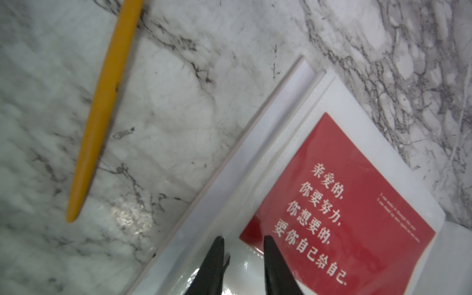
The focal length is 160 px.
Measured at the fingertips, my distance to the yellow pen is 9.8 cm.
